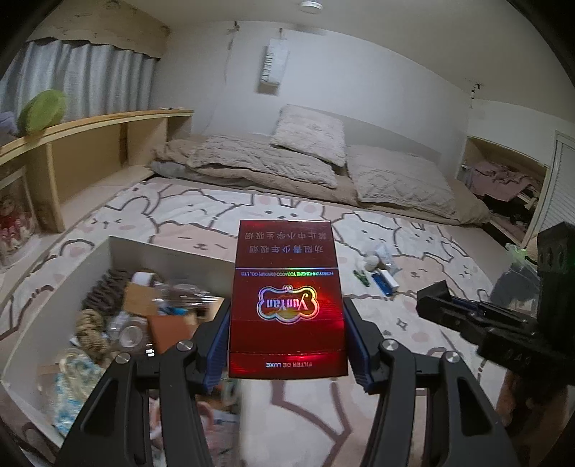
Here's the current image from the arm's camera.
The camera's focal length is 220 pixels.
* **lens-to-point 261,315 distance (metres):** 0.101
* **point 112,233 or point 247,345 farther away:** point 112,233
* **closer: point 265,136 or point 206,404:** point 206,404
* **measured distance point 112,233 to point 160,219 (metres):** 0.155
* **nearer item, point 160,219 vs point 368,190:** point 160,219
